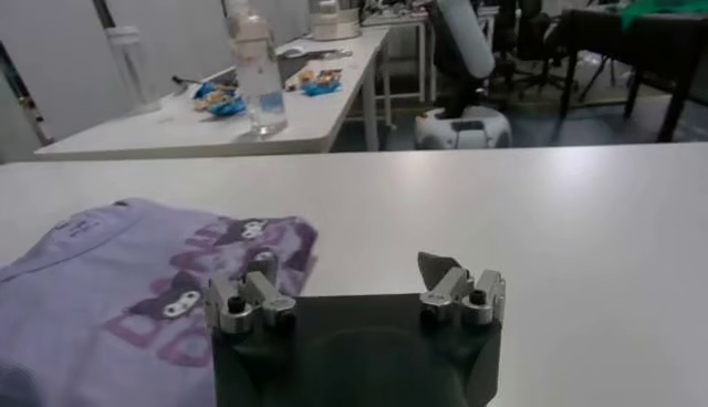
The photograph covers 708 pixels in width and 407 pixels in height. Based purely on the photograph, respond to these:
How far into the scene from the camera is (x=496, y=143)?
6.897ft

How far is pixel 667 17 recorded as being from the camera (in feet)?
5.45

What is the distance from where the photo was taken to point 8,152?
78.7 cm

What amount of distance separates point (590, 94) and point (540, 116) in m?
0.69

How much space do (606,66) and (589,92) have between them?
774mm

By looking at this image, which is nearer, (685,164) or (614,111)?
(685,164)

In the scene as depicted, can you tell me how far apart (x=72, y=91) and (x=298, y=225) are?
1.83m

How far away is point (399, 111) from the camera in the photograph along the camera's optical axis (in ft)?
11.19

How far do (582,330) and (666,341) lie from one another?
1.85 inches

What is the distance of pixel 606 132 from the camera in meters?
2.55

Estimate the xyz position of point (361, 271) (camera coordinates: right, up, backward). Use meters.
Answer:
(0.003, -0.055, -0.316)

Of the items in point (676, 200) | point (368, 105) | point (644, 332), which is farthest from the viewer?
point (368, 105)

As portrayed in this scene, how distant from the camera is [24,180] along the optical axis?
1.894 ft

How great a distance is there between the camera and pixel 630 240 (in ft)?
1.04

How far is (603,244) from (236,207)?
0.38 meters

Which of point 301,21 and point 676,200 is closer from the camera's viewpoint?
point 676,200

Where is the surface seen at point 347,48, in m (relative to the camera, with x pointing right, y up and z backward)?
(-0.046, 0.732, -1.680)

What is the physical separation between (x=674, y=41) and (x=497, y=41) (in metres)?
1.94

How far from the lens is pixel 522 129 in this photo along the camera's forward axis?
272.7 centimetres

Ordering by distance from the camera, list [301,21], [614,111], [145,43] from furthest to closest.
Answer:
[301,21] > [614,111] > [145,43]

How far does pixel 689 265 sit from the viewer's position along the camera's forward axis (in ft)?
0.93

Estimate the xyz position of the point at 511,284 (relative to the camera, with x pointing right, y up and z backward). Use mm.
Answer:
(120, -60, -284)

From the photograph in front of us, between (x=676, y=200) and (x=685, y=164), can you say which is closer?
(x=676, y=200)
